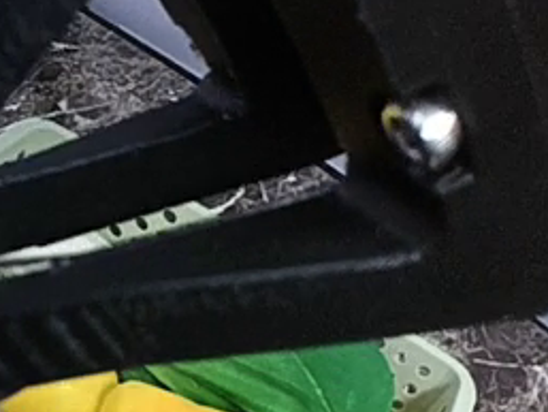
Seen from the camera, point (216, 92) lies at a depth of 10.5 centimetres.
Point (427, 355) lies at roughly 37.7 centimetres from the camera.
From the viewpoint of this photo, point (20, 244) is 9.4 centimetres away.
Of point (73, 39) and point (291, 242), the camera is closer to point (291, 242).
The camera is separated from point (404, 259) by 6.5 centimetres.
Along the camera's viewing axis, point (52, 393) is 31.2 centimetres out.
